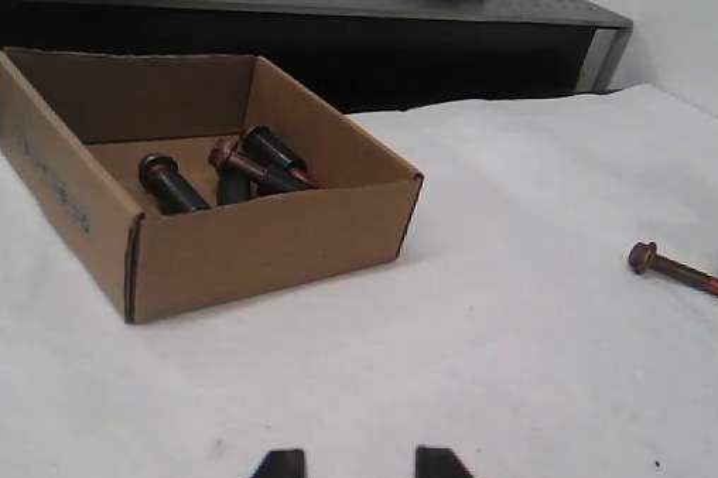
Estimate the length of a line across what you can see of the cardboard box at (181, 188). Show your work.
Real span ≈ 18.3 cm
Endpoints: (27, 183), (417, 196)
Span in pixels = √((417 − 27)² + (196 − 183)²) = 390 px
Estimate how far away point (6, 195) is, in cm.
33.0
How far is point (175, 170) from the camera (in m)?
0.36
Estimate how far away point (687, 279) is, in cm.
41.1
